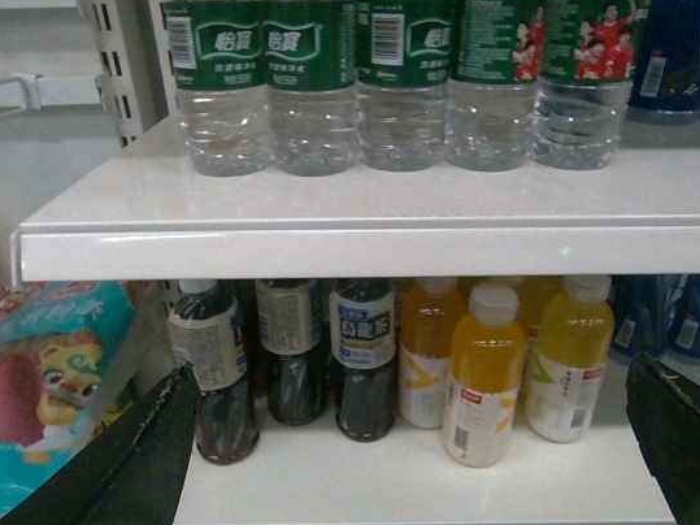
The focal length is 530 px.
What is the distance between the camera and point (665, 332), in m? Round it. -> 0.61 metres.
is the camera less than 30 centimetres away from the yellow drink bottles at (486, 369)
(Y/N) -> N.
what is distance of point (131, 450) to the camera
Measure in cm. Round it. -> 7 centimetres.
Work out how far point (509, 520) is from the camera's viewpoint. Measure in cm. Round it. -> 46 centimetres.
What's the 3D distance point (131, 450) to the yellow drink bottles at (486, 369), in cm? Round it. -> 41 centimetres.
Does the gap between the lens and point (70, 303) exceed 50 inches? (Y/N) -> N.
